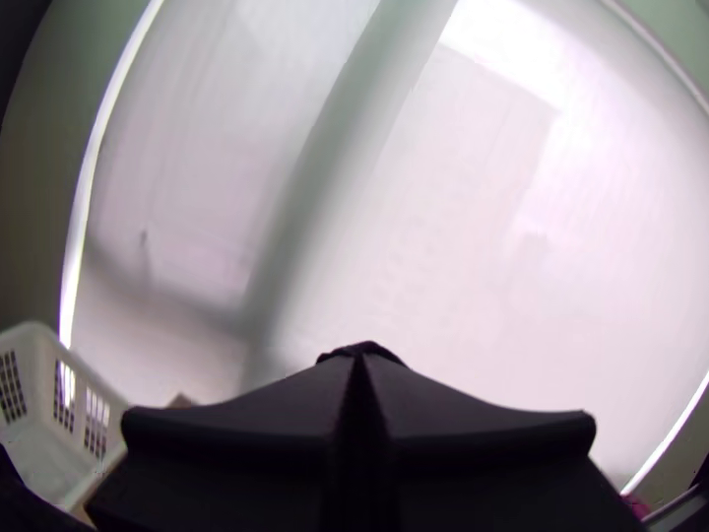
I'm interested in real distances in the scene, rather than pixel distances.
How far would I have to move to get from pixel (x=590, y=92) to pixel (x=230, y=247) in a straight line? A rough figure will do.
80 cm
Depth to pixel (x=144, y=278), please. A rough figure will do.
65 cm
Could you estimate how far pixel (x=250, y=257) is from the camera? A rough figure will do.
63 cm
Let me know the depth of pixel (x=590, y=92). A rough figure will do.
51 cm
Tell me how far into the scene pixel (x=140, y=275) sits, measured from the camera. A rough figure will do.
65 cm
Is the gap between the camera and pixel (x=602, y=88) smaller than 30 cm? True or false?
false
